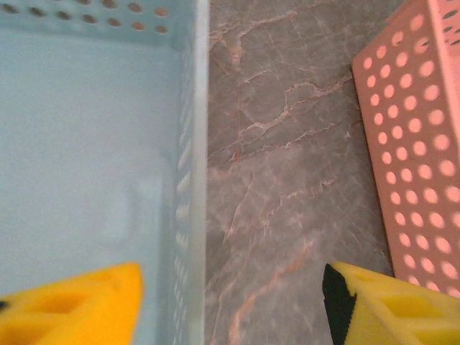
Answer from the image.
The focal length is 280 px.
Query: To move the pink basket near [406, 72] farther from the frame's centre, would a right or left pan of the camera help?
(1) left (2) right
Result: 1
Query: Which way should the pink basket near [406, 72] slide to get farther from the centre of the photo, right or left?
(1) right (2) left
Result: 1
Query: Is the pixel column number of the pale blue perforated plastic basket near [104, 77] lower than that of the image's centre column?
(1) no (2) yes
Result: 2
